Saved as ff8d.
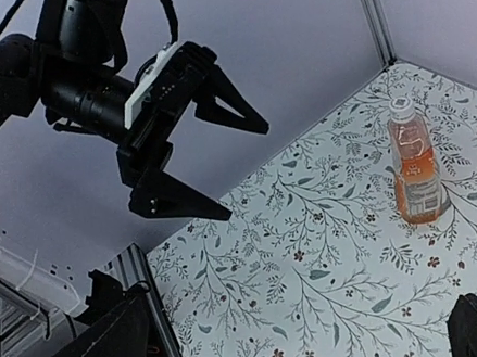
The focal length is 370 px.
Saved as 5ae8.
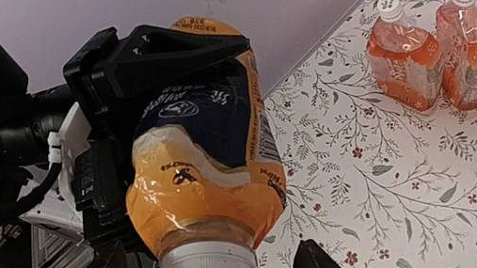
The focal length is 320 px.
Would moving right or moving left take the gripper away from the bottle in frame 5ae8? left
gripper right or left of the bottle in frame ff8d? left
